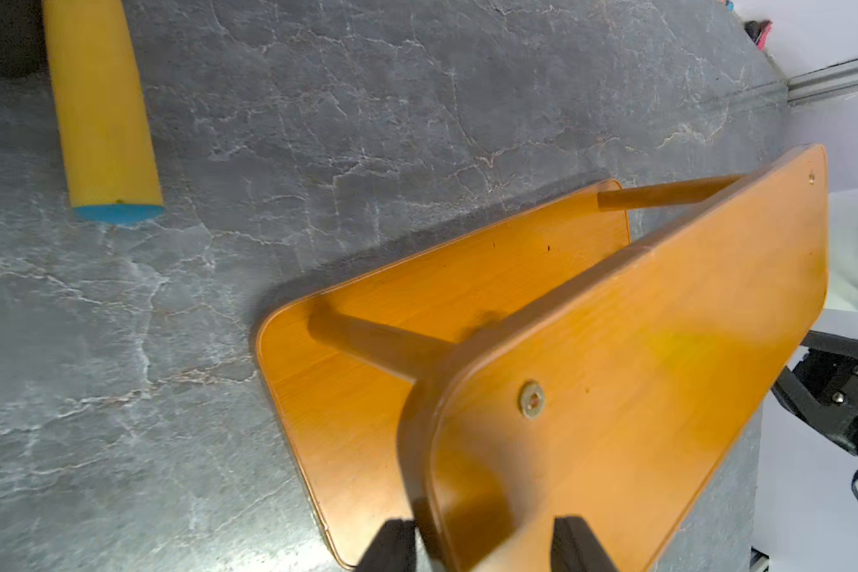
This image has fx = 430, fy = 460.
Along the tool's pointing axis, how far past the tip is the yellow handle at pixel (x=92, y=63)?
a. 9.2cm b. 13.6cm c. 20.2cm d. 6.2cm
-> a. 9.2cm
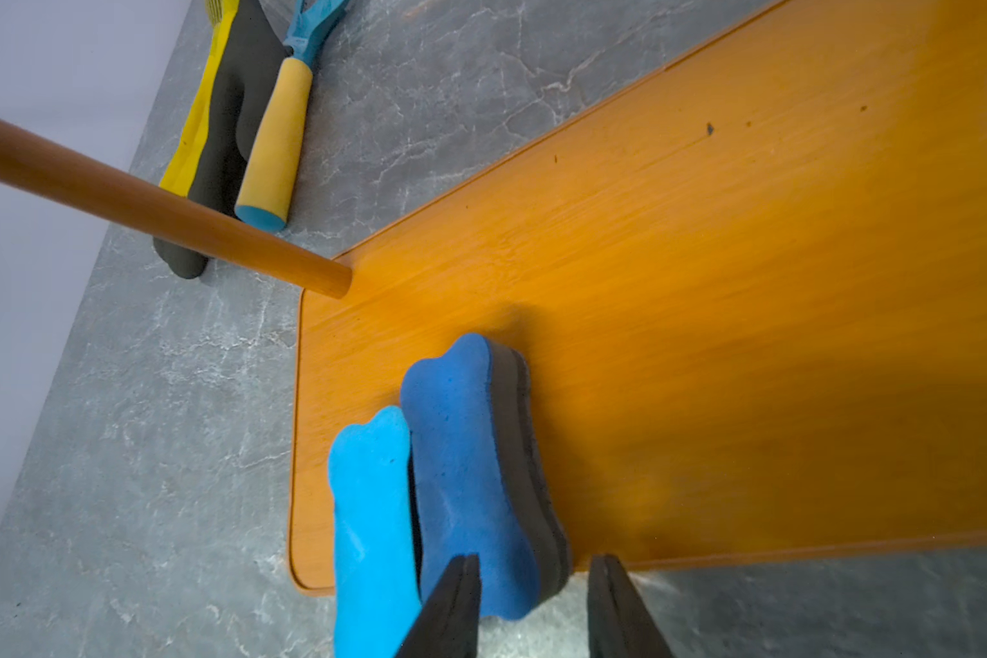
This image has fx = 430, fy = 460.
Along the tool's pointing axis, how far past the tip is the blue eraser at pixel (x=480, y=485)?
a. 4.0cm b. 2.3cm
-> b. 2.3cm
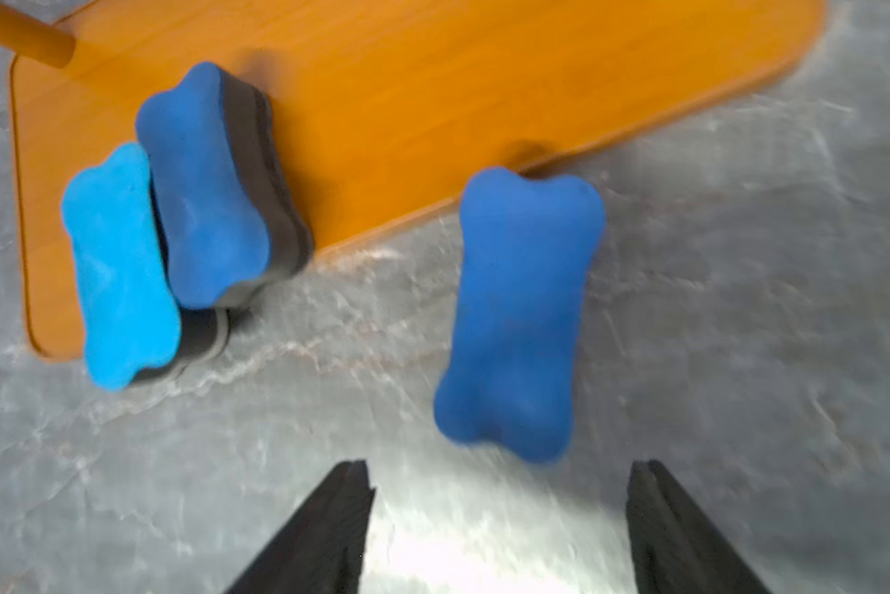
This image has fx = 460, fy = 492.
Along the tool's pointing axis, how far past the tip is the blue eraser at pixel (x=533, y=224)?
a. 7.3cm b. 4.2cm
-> b. 4.2cm
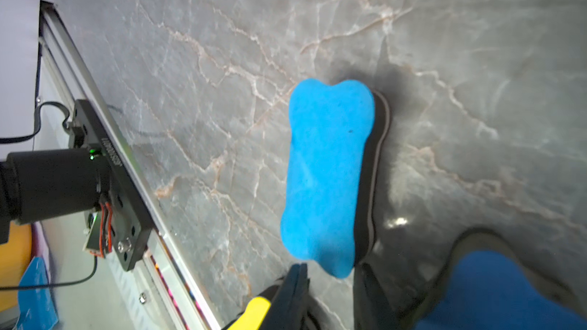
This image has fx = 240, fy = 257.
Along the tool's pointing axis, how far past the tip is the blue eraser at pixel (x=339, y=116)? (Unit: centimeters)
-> 2.1cm
